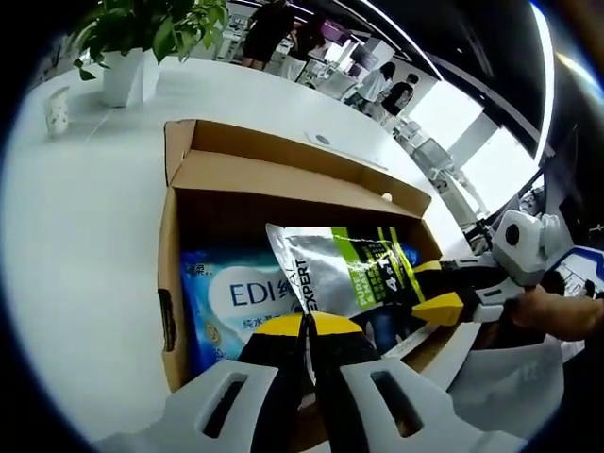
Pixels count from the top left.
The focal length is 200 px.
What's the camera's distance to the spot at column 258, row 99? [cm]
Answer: About 45.4cm
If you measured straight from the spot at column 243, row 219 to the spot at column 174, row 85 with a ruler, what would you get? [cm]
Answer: About 50.0cm
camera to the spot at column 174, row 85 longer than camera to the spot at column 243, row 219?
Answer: Yep
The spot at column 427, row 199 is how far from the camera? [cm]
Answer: About 25.5cm
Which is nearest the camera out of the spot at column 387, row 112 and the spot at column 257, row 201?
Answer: The spot at column 257, row 201
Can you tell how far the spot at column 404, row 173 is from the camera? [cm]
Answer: About 66.8cm
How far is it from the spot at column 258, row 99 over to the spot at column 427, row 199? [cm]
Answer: About 47.9cm
